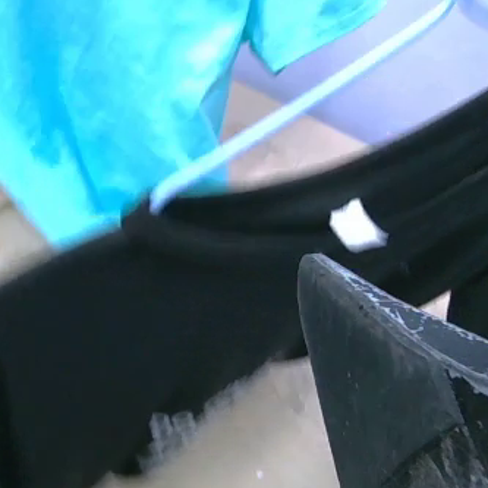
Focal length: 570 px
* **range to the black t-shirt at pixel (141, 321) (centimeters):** 24.1
